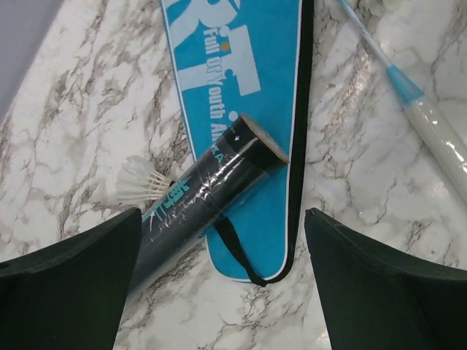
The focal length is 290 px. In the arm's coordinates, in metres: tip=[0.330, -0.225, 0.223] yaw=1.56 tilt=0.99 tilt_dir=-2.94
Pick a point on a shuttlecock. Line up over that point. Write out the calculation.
Shuttlecock: at (140, 184)
Where the gripper would land: (279, 207)
Error right in the picture: about -0.165 m
Error up in the picture: about 0.028 m
Picture right, in the arm's axes = (cos(yaw), sin(yaw)) = (cos(1.56), sin(1.56)) = (0.011, 1.000)
Picture up, in the arm's axes = (-sin(yaw), cos(yaw)) = (-1.000, 0.011)
Move = error right * picture right + error up * picture up = -0.165 * (0.011, 1.000) + 0.028 * (-1.000, 0.011) = (-0.030, -0.165) m
New position = tip + move = (0.330, -0.225) + (-0.030, -0.165) = (0.300, -0.390) m
Length of the move = sqrt((-0.030)^2 + (-0.165)^2) = 0.168 m
Lined up before moving (within 0.02 m)? 0.168 >= 0.02, so no
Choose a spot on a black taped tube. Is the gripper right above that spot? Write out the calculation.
Black taped tube: at (244, 156)
Where the gripper would land: (279, 207)
Error right in the picture: about -0.022 m
Error up in the picture: about 0.049 m
Picture right, in the arm's axes = (cos(yaw), sin(yaw)) = (cos(1.56), sin(1.56)) = (0.011, 1.000)
Picture up, in the arm's axes = (-sin(yaw), cos(yaw)) = (-1.000, 0.011)
Move = error right * picture right + error up * picture up = -0.022 * (0.011, 1.000) + 0.049 * (-1.000, 0.011) = (-0.049, -0.021) m
New position = tip + move = (0.330, -0.225) + (-0.049, -0.021) = (0.281, -0.246) m
Length of the move = sqrt((-0.049)^2 + (-0.021)^2) = 0.053 m
Lined up (within 0.02 m)? 0.053 >= 0.02, so no
